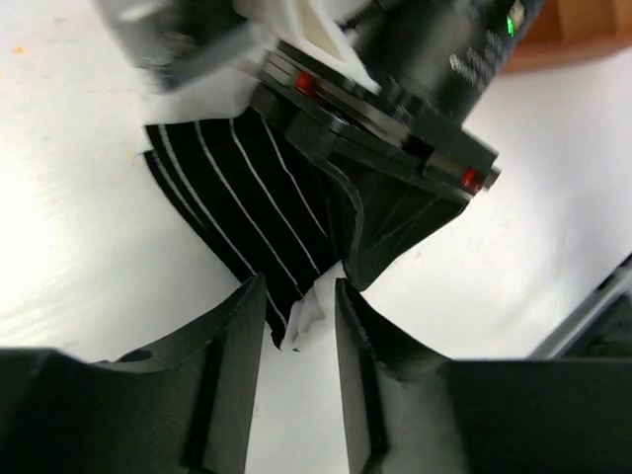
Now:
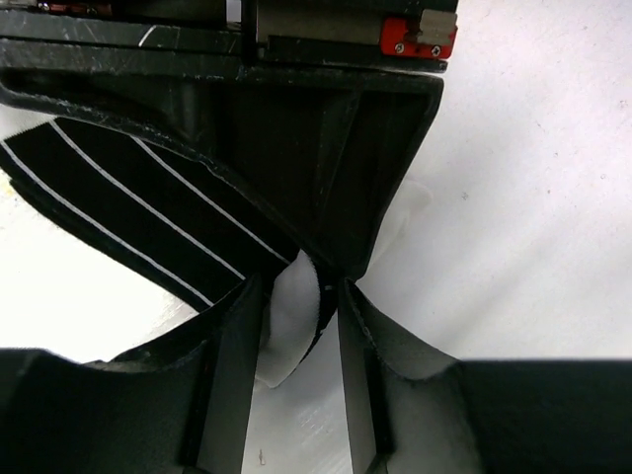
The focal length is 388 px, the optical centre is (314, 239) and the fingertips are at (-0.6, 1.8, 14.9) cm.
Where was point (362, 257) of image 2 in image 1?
[373, 279]
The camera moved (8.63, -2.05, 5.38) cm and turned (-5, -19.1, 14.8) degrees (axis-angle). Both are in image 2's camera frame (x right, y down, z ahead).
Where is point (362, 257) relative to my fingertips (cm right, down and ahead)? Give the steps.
Match in image 1: (373, 279)
Lens distortion: small
With the camera's turn undone = (373, 279) rotated by (5, 19.1, -14.8) degrees = (521, 211)
Disparity in x = 521 - 362 = 159 px
Pixels from centre = 521 - 314 = 207 px
Depth = (focal length * move right - pixels from centre * move ahead) / disparity = (388 * 8.63 - 207 * 5.38) / 159 = (3348.44 - 1113.66) / 159 = 2234.78 / 159 = 14.1 cm
Right of the camera = (x - centre x) * depth / focal length = (362 - 314) * 14.1 / 388 = 1.7 cm
Down from the camera = (y - centre y) * depth / focal length = (257 - 239) * 14.1 / 388 = 0.7 cm
From the fingertips = (right, down, depth) - fingertips = (1.7, 0.7, 14.1) - (-0.6, 1.8, 14.9) = (2.3, -1.1, -0.8) cm
Would the fingertips close on that exact spot? maybe
